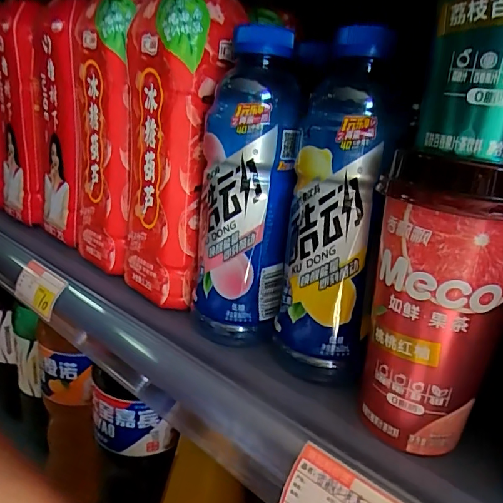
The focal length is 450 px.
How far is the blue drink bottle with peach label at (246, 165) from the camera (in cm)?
31.2
